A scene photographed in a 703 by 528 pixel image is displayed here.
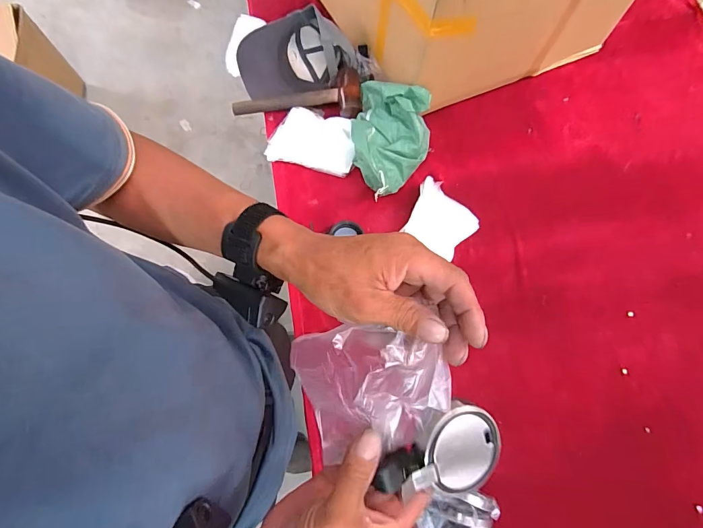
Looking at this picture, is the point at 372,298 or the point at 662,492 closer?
the point at 372,298

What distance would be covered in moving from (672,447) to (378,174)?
0.706m

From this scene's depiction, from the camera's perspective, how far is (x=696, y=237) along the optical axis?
30.91 inches

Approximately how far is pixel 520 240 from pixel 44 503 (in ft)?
2.604

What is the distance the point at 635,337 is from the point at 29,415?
88.3cm

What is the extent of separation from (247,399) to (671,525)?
28.30 inches

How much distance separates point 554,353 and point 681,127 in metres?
0.668

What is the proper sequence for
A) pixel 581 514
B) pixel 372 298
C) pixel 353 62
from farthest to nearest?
pixel 353 62
pixel 581 514
pixel 372 298

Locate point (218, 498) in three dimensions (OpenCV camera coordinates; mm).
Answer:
(-104, 183, 294)

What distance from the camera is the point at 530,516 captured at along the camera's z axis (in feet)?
2.010

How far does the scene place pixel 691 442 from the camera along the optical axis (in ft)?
2.171

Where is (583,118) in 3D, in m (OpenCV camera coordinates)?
(0.545, -0.341, 0.885)

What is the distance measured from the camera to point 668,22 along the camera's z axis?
1029 millimetres

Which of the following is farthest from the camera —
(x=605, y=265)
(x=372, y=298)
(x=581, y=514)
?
(x=605, y=265)

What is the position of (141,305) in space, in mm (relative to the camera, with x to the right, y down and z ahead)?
(-142, 28, 255)

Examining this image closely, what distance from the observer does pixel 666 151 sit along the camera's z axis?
0.868 meters

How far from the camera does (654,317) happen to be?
0.734 meters

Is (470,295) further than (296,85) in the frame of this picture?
No

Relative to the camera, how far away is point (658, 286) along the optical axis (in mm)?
749

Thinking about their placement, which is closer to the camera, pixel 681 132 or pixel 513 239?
pixel 513 239

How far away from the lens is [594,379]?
696 mm

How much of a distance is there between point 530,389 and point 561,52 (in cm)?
79.0

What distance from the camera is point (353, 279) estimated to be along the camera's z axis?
0.257 m
